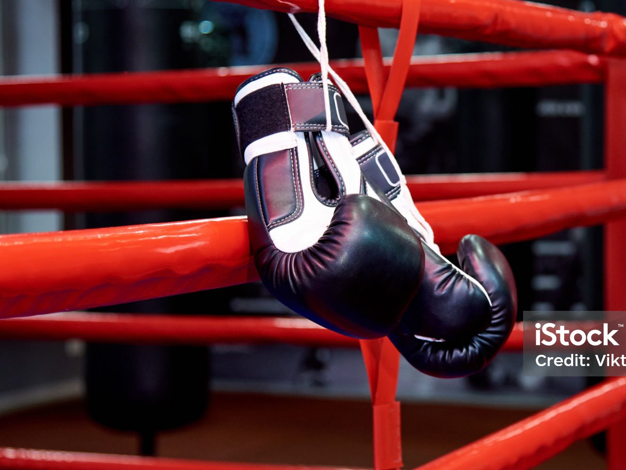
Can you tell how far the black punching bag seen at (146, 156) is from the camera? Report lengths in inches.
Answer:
160.7 in or so.
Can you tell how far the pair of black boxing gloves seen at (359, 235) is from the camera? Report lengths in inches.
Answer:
46.8 in or so.
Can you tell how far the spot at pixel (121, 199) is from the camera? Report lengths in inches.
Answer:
89.5 in or so.
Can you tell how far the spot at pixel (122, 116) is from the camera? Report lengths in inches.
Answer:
160.0 in or so.
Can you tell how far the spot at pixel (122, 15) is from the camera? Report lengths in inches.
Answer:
159.2 in or so.
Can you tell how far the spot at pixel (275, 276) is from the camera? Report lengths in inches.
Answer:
47.8 in or so.
